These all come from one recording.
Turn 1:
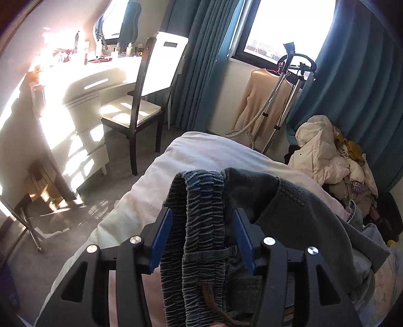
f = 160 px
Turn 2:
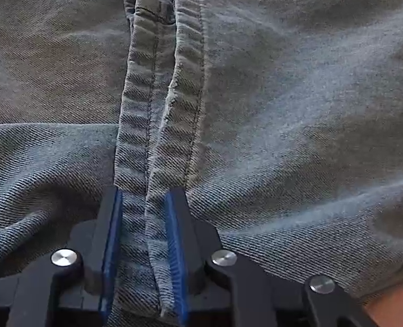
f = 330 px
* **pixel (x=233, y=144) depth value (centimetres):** 15
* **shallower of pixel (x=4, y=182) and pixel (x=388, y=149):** pixel (x=4, y=182)
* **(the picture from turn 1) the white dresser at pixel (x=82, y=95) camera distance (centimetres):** 47
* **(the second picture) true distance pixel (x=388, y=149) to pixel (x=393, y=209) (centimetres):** 4
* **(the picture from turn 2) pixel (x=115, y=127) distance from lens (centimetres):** 15
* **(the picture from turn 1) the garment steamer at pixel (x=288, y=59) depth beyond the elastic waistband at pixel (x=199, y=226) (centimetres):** 52
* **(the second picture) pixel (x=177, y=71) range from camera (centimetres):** 15
